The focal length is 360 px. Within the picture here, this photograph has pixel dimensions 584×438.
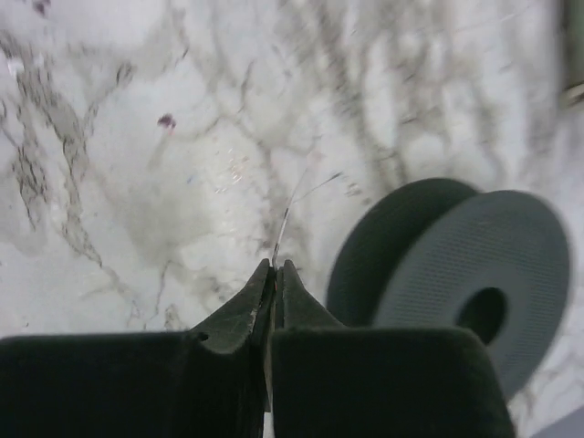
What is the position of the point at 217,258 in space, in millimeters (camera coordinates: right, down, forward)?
(-53, 26, 248)

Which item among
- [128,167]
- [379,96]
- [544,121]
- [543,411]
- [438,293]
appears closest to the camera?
[128,167]

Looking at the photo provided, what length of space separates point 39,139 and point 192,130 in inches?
3.24

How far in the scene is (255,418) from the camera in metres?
0.069

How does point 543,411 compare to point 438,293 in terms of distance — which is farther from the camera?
point 543,411

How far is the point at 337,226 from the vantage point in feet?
0.909

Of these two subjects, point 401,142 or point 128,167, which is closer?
point 128,167

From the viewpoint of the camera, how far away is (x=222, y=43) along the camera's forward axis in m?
0.215

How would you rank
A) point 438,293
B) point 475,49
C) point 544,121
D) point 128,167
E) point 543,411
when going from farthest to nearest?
point 543,411 → point 544,121 → point 475,49 → point 438,293 → point 128,167

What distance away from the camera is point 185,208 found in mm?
231

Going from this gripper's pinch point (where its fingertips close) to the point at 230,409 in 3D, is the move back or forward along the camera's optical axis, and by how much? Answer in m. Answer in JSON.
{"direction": "back", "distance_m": 0.092}

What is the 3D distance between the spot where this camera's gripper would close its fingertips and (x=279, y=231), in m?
0.112

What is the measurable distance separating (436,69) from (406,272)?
0.163m

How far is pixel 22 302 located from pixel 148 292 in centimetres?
7.0

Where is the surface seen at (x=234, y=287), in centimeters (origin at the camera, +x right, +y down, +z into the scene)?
(-4.3, 4.8, 25.8)

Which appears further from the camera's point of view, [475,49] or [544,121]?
[544,121]

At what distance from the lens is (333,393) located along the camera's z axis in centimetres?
3.0

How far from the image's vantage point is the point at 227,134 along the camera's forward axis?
0.230 meters

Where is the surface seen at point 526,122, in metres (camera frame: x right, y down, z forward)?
(0.214, -0.091, 0.325)

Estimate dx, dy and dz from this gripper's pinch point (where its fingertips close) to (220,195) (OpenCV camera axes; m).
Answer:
(-0.044, -0.037, 0.089)

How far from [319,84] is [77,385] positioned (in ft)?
0.793

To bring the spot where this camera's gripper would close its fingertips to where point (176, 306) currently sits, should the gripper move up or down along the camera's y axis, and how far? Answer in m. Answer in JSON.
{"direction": "down", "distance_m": 0.039}

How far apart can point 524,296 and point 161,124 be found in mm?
293

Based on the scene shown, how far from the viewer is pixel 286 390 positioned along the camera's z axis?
0.031 m

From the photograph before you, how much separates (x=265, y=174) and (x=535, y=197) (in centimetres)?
19.3

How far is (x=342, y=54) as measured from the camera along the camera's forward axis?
24.5 centimetres

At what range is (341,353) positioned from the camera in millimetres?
32
